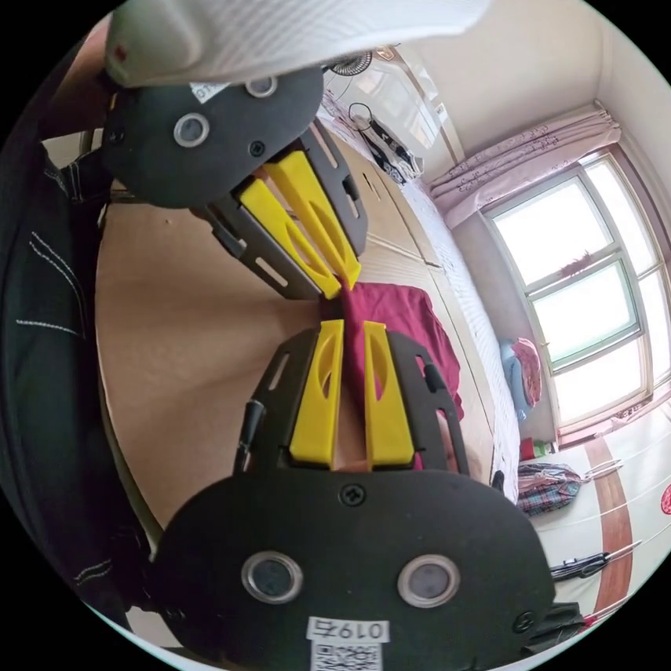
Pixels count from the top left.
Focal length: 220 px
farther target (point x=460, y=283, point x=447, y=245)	point x=447, y=245
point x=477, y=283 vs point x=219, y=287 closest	point x=219, y=287
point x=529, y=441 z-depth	2.2 metres
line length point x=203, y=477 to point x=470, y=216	3.5 metres
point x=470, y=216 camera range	2.4 metres
